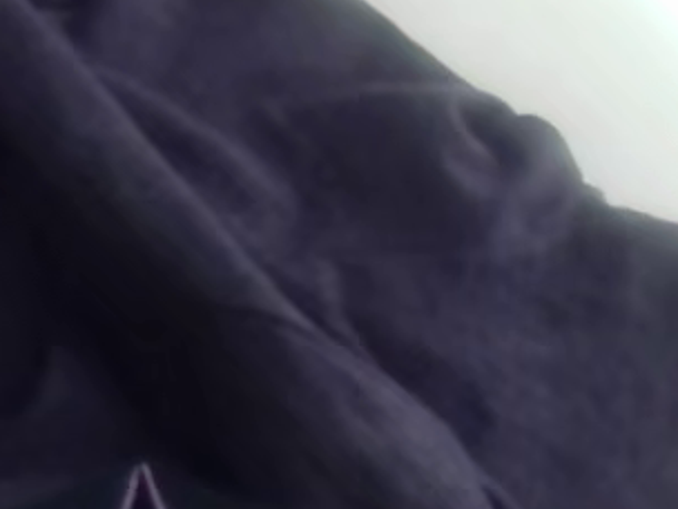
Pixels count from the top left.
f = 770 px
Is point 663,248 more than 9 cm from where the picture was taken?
Yes
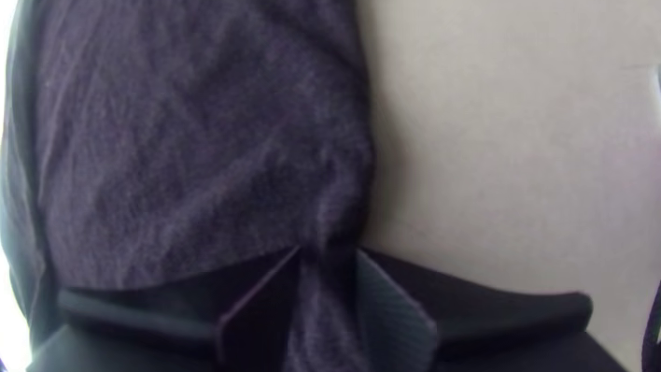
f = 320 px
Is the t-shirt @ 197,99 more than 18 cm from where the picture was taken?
No
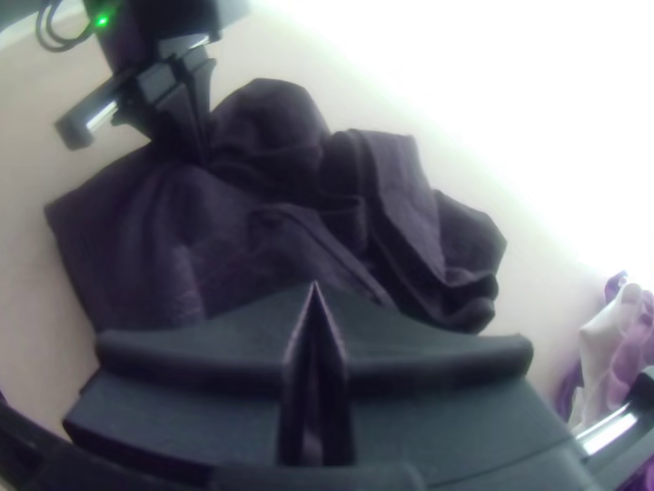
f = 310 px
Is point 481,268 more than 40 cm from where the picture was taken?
No
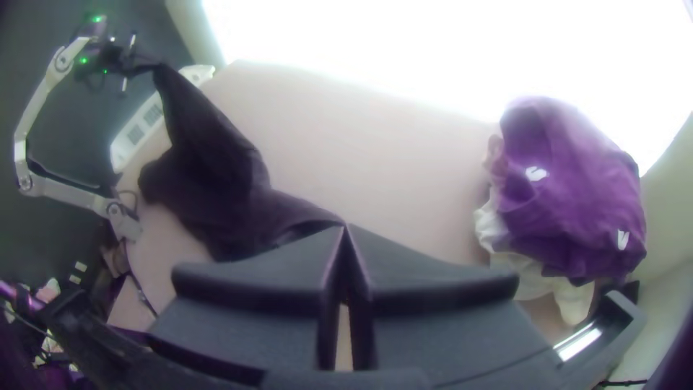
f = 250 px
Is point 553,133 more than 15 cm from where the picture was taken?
Yes
